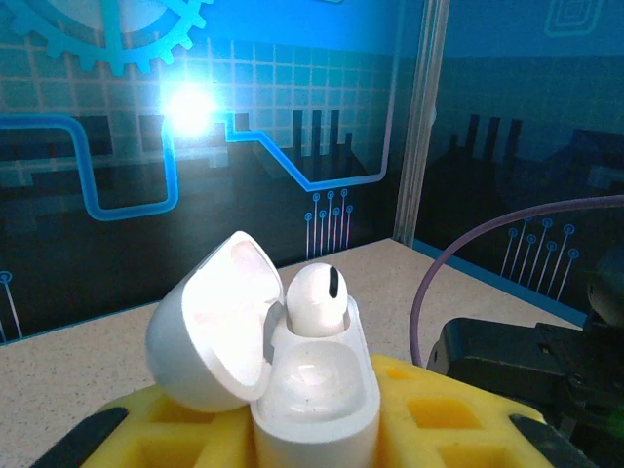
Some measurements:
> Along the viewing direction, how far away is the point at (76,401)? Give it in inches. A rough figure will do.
17 in
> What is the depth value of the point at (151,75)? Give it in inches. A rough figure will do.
21 in
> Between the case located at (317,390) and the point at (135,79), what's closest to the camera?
the case located at (317,390)
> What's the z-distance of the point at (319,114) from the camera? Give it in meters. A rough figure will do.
0.72 m
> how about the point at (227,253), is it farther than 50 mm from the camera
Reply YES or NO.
YES
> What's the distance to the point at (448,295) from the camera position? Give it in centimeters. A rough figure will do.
68 cm
